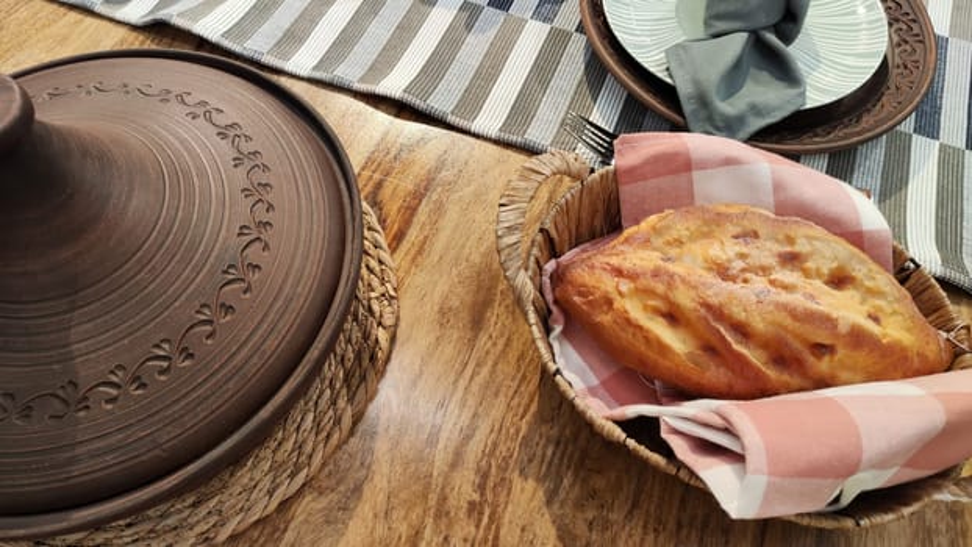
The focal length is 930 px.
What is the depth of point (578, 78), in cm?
79.3
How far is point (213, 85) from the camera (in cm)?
55.9
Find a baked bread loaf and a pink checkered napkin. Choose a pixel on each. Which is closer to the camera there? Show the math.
Baked bread loaf: at (746, 305), depth ~ 53.4 cm
Pink checkered napkin: at (739, 183), depth ~ 61.1 cm
Comparison: 53.4 < 61.1
Closer to the camera: baked bread loaf
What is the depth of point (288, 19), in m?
0.826
